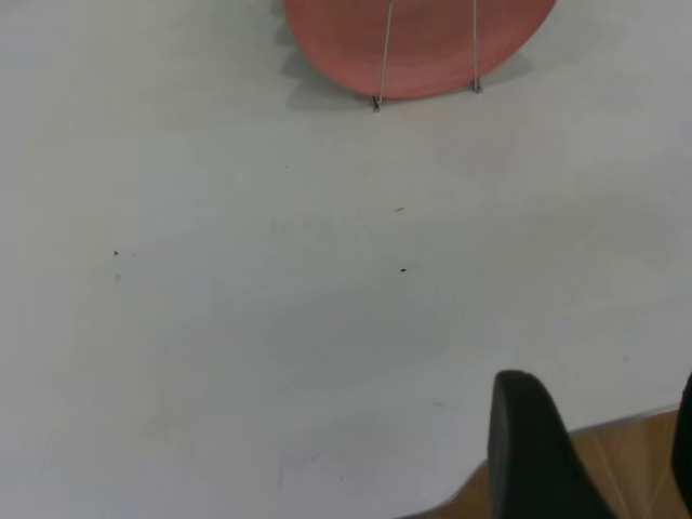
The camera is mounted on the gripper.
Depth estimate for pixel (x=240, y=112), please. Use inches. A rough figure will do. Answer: 21in
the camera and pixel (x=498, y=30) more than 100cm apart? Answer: no
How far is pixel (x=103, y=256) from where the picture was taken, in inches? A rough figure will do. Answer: 19in
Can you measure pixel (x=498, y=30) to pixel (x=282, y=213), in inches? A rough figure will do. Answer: 9in
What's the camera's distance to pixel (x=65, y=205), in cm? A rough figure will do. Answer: 51cm
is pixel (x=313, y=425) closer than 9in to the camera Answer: no
